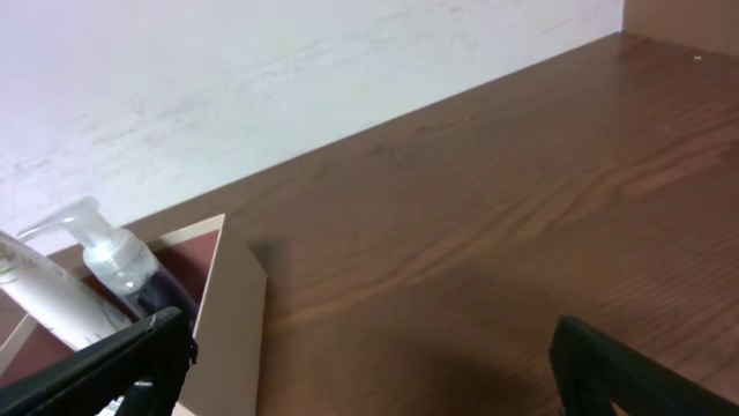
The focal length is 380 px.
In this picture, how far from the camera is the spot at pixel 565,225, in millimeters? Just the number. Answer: 341
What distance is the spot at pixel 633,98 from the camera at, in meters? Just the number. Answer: 0.463
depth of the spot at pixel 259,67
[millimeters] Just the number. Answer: 541
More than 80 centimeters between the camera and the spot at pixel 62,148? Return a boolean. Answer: False
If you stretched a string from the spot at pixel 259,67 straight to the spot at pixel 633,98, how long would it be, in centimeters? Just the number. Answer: 49.9
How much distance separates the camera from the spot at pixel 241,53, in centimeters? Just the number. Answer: 52.5
